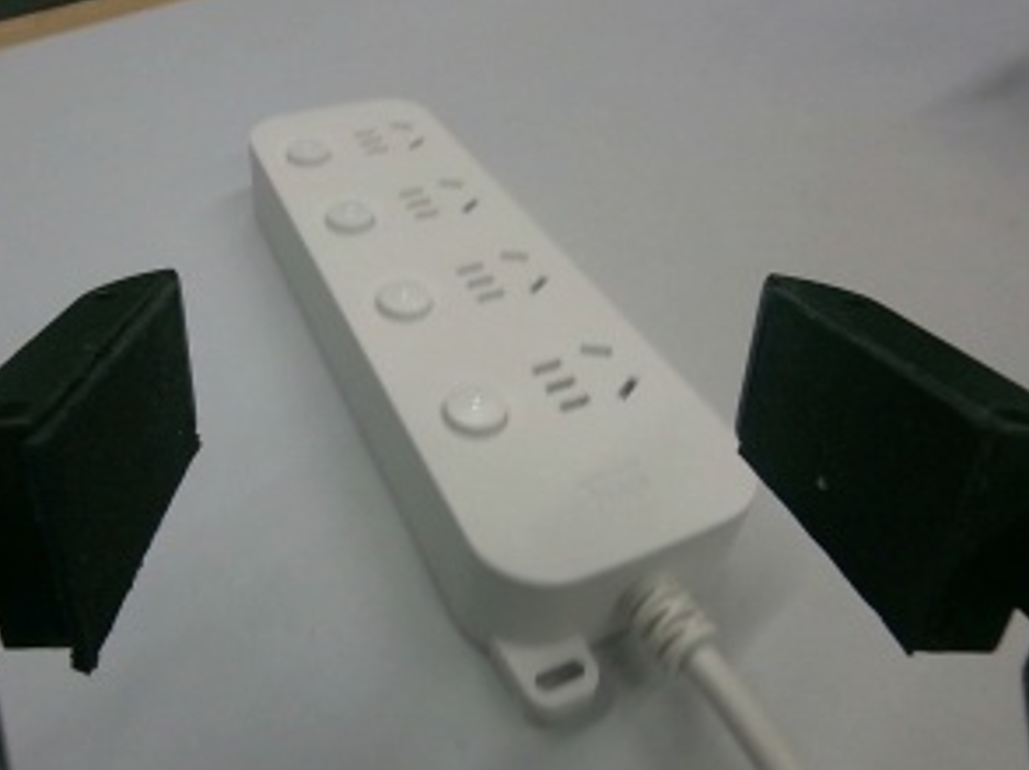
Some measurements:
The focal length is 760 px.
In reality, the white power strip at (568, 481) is 74 millimeters wide.
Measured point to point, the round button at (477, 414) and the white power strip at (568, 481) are 26 millimeters apart.
